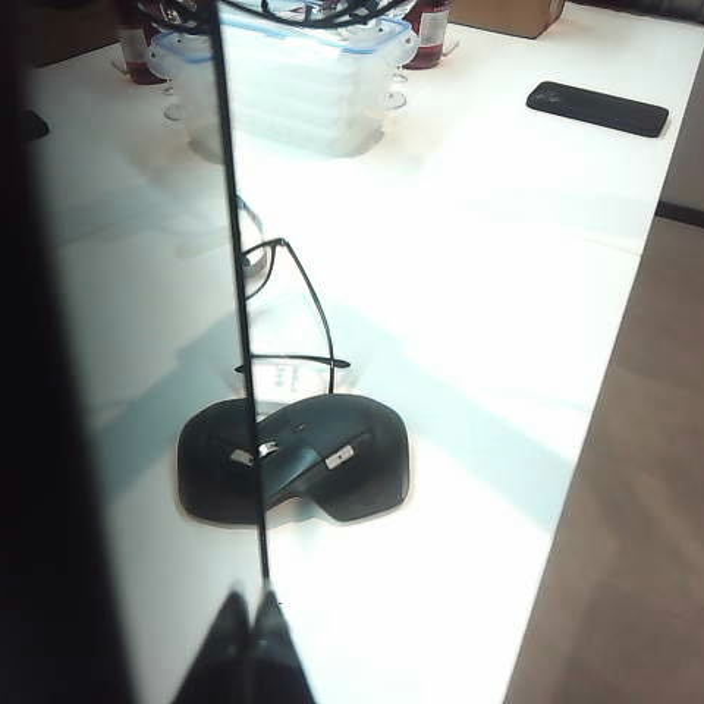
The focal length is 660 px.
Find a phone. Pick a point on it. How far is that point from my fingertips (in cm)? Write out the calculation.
Where the fingertips would meet: at (226, 620), depth ≈ 9.5 cm
Phone: at (599, 109), depth ≈ 85.0 cm
Forward = object depth − fingertip depth = 85.0 − 9.5 = 75.5 cm
Right of the fingertips ≈ 40.0 cm
Down from the fingertips ≈ -34.9 cm
Distance = √(forward² + right² + down²) = √(75.5² + 40.0² + (-34.9)²) = 92.3 cm
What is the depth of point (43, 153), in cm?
69.5
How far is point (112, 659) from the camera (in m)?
0.32
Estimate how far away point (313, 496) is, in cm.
37.6
